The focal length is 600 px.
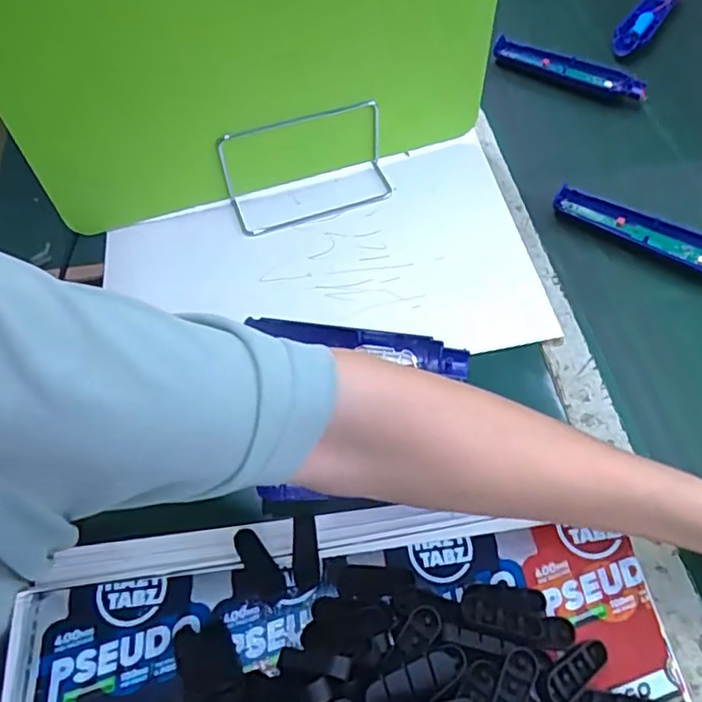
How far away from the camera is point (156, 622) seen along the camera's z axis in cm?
37.1

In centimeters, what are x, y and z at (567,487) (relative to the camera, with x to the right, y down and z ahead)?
(10.8, 6.8, 30.1)

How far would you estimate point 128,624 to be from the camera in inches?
14.61

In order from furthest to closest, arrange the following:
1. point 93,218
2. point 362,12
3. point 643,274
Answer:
point 93,218, point 643,274, point 362,12

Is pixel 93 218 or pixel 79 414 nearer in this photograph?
pixel 79 414

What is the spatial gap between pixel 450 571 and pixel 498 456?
0.417 ft

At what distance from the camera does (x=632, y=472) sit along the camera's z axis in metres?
0.305

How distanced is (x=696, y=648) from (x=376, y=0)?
1.578 ft

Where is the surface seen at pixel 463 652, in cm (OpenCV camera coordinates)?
(6.1, 16.3, 33.3)

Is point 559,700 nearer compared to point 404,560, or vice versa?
point 559,700

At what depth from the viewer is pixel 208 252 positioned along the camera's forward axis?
544mm

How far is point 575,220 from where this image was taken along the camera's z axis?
0.556 meters

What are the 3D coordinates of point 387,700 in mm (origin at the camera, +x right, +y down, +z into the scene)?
(19, 178, 316)

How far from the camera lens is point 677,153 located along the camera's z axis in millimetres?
607

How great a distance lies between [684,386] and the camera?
507 millimetres

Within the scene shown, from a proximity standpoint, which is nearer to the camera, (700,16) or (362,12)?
(362,12)

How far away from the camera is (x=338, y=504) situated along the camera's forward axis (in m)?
0.413

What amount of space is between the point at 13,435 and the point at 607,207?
1.668 feet

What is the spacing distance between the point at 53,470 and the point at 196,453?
5.8 cm

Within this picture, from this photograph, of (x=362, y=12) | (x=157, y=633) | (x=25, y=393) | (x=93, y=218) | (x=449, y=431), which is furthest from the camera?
(x=93, y=218)

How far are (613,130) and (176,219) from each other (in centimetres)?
47.2

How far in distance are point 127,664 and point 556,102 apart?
2.173 feet

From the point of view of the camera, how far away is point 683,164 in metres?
0.601
